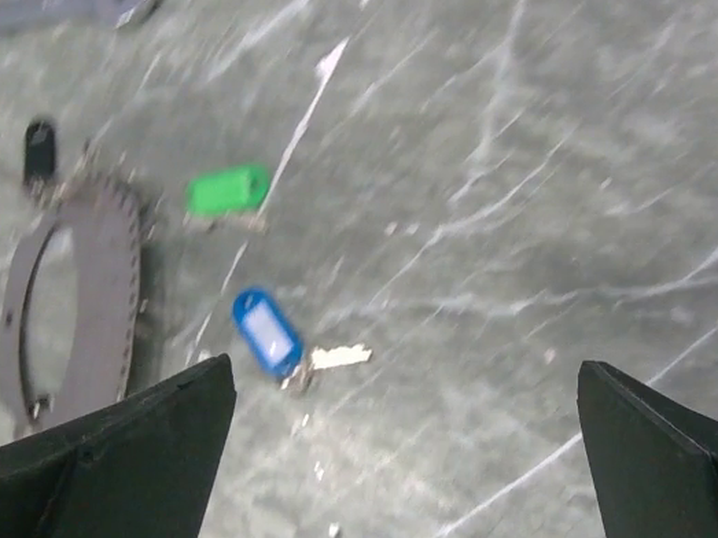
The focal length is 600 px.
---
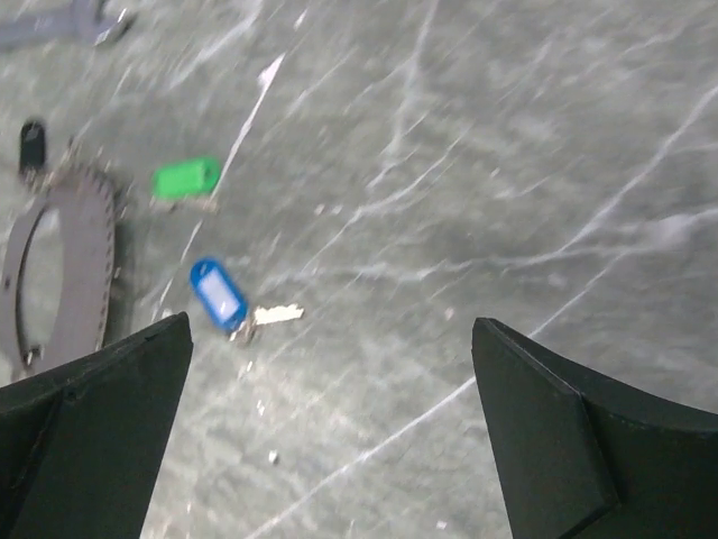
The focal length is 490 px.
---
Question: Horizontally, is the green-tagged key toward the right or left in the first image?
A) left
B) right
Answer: A)

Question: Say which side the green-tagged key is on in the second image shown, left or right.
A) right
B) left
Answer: B)

